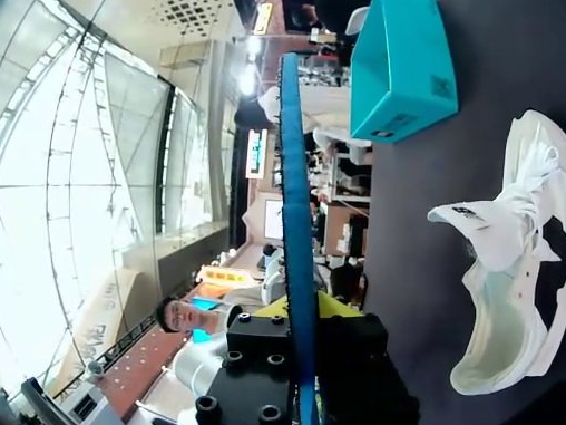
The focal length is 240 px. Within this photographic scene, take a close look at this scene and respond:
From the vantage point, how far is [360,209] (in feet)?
8.854

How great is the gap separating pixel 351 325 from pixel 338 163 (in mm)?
2823

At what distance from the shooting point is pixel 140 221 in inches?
184.17

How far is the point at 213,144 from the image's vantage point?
593.3cm

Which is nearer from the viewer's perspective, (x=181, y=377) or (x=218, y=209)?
(x=181, y=377)

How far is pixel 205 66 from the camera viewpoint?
4867 millimetres

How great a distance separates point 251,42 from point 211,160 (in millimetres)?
3411

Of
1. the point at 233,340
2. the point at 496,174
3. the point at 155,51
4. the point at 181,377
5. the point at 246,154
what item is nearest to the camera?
the point at 233,340

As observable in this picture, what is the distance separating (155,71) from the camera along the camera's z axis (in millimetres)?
4396

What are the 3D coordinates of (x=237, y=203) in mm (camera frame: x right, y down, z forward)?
(-1396, -270, 7156)

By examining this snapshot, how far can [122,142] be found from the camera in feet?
12.962

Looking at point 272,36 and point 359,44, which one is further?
point 272,36

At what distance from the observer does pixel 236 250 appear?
6.980m

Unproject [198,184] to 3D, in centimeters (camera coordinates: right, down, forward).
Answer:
(-236.4, -76.0, 624.3)

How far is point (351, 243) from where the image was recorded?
257.4 centimetres

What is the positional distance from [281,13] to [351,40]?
233.7 centimetres

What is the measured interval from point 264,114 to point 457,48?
4.548 feet
